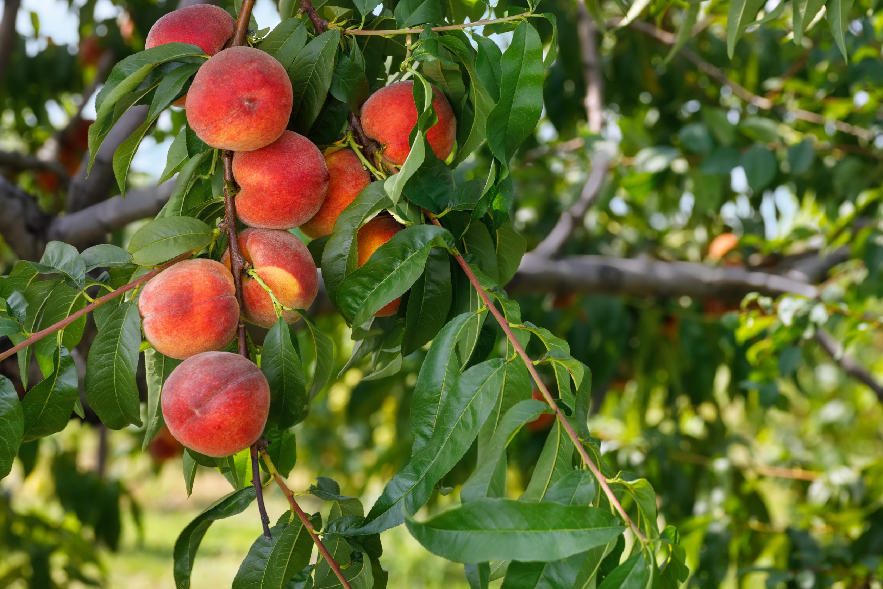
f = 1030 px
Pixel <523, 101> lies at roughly 74 cm from the camera.
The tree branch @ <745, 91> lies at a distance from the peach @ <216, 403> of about 164 cm.
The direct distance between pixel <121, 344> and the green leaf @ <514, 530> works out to 32 cm.
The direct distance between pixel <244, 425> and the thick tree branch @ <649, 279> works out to 120 cm.
